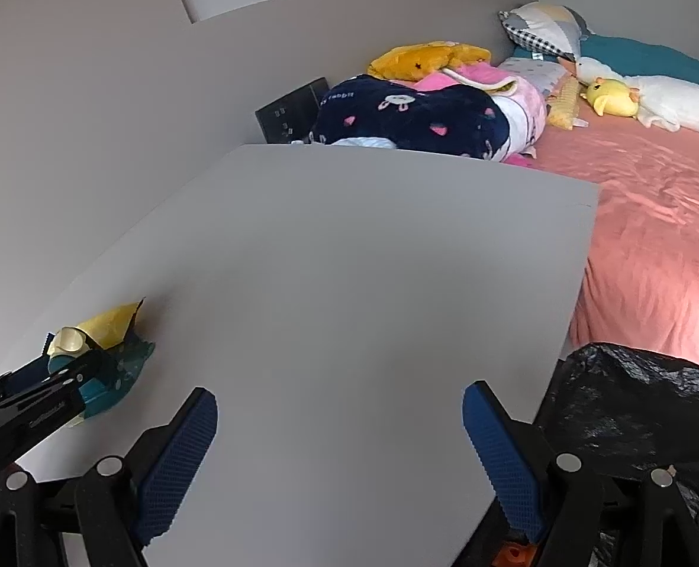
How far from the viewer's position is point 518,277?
8.09 inches

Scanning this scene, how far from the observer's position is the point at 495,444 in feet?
0.285

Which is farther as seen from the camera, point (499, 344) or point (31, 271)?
point (31, 271)

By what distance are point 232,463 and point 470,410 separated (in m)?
0.127

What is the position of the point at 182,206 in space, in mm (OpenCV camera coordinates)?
(-212, -100, 420)

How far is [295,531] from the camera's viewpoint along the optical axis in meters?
0.133

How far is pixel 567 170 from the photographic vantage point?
727 millimetres

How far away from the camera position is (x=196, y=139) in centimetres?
46.7

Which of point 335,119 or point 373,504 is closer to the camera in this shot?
point 373,504

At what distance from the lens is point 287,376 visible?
0.197 m

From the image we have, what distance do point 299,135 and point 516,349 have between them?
1.795ft

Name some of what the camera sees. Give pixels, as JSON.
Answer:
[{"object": "black trash bag", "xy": [682, 417]}, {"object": "bed sheet", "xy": [693, 251]}]

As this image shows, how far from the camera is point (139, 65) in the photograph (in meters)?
0.358

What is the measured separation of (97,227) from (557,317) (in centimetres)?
50.3

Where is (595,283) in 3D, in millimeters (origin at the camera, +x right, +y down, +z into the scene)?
(473, -4, 584)

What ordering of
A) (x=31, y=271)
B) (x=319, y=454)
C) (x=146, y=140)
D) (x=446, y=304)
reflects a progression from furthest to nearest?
(x=146, y=140) > (x=31, y=271) > (x=446, y=304) > (x=319, y=454)

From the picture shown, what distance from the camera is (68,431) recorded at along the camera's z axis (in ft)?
0.659

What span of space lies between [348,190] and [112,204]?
1.050ft
